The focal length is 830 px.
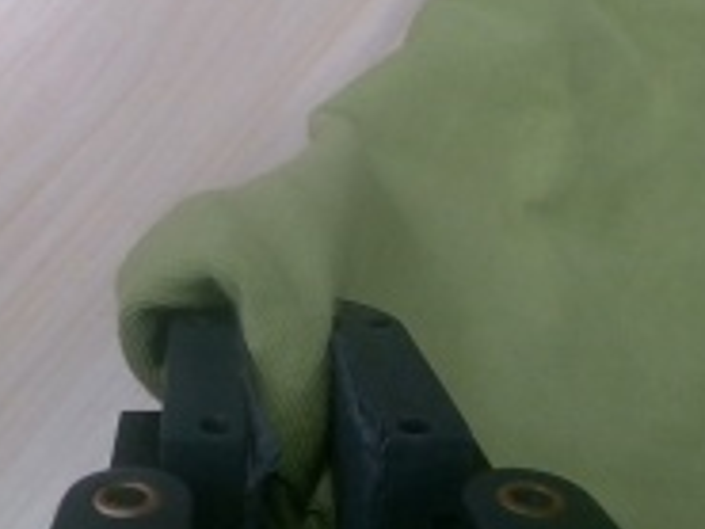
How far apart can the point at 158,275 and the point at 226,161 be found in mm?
118

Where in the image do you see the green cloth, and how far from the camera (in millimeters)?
(687,184), 223 millimeters

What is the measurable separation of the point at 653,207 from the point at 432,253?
0.06m

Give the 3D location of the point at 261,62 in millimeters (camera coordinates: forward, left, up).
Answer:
(241, 27, 58)

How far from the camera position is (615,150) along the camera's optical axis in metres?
0.23

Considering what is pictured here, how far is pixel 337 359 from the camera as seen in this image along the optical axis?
10.1 centimetres

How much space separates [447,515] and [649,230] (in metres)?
0.15

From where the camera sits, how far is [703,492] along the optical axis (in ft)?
0.65

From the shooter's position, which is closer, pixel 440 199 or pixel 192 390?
pixel 192 390

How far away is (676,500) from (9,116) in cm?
20.4

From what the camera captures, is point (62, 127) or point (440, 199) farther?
point (62, 127)

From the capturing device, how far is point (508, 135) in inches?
8.69

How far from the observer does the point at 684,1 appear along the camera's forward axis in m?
0.24

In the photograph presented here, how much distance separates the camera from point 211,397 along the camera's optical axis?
3.36 inches

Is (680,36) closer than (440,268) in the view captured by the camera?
No

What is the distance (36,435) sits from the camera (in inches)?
8.07

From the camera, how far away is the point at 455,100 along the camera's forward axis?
0.22m

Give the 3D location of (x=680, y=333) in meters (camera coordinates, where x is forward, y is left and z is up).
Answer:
(0.209, -0.075, -0.017)
